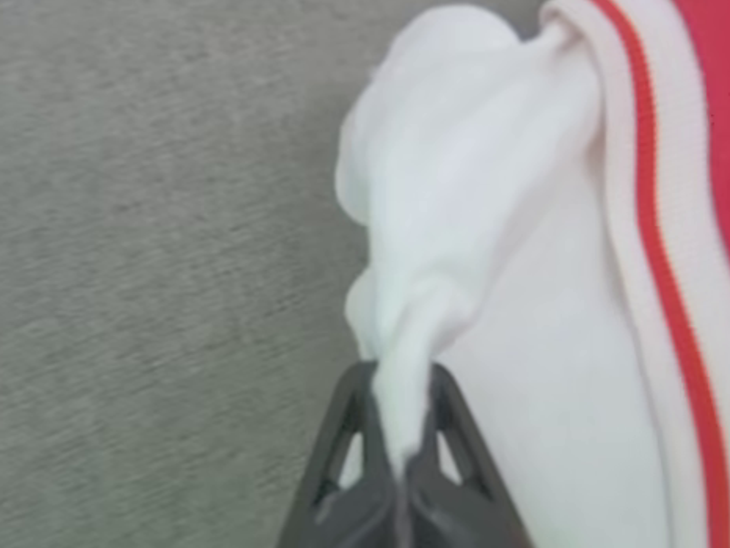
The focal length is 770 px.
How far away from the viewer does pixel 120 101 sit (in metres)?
0.169

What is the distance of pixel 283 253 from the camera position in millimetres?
160

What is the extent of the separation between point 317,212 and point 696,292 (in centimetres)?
7.7

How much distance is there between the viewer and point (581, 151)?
0.407 ft

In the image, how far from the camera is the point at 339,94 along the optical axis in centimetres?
17.0

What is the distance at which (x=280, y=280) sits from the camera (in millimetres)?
158

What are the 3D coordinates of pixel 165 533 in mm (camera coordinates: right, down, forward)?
(-37, 49, 146)

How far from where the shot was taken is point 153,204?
162mm

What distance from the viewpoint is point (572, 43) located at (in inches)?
5.03

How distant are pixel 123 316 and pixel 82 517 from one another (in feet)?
0.127

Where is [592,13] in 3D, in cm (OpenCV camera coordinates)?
(3.8, -4.3, 12.6)

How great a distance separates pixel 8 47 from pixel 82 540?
0.353 ft

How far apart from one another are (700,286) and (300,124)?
89 mm

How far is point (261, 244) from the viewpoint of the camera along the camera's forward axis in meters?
0.160

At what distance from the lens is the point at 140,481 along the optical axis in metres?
0.148

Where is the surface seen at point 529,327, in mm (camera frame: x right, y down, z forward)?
(26, 8, 119)

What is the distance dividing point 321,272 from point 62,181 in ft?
0.190
